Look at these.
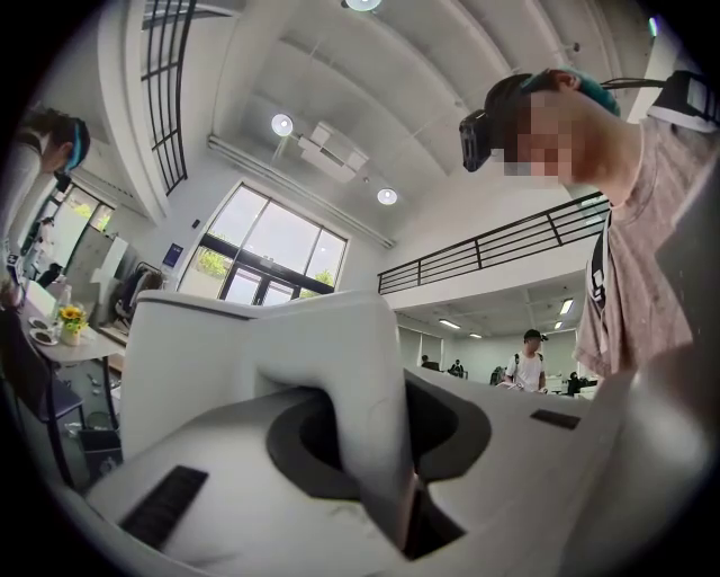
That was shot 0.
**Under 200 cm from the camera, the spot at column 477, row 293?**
No

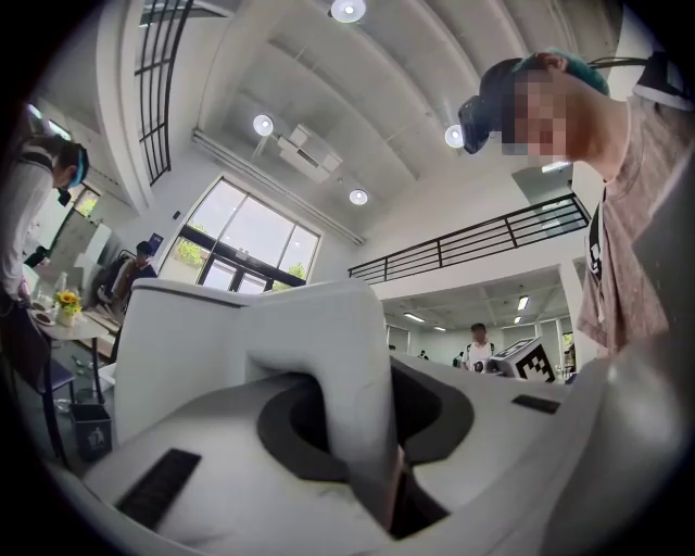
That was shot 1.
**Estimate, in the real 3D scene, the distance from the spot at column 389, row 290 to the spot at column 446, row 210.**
237 cm

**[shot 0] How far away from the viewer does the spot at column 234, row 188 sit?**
280 cm

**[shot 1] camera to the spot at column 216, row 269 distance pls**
288 cm

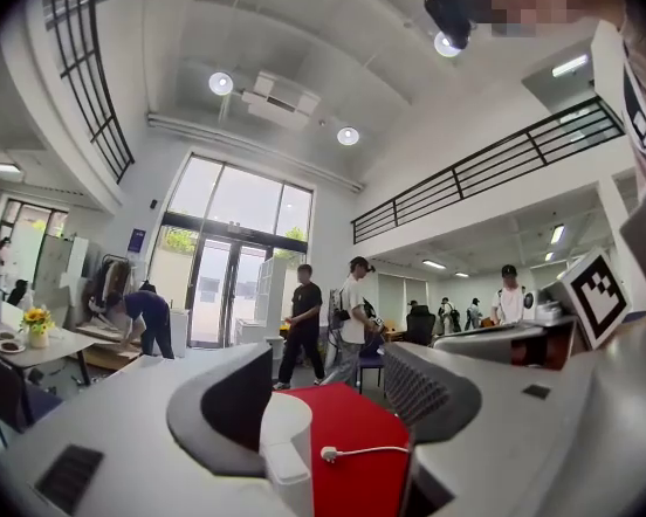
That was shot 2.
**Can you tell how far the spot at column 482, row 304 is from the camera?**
409 cm

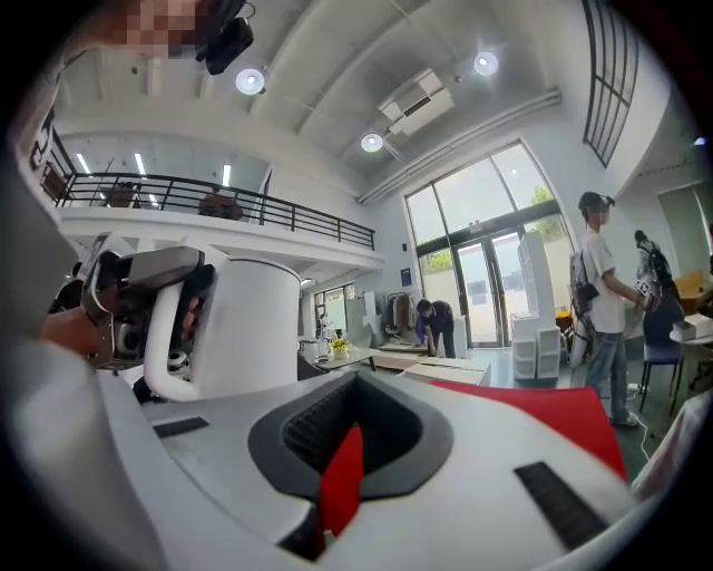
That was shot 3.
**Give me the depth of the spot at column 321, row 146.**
356 cm

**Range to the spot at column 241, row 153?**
289 cm

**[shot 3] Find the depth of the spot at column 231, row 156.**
293 cm

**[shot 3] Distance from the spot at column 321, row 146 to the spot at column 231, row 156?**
227 cm

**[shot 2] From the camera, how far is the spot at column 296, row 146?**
404 cm

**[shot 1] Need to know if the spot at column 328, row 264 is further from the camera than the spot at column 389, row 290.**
Yes

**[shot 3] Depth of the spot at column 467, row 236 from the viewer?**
311 cm

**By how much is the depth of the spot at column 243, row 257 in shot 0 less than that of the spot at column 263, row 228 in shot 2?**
80 cm

